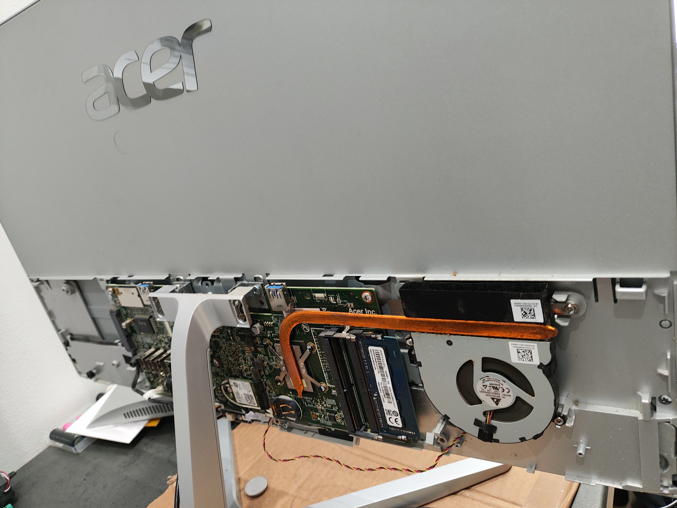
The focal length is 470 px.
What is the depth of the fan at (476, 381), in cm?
24.1
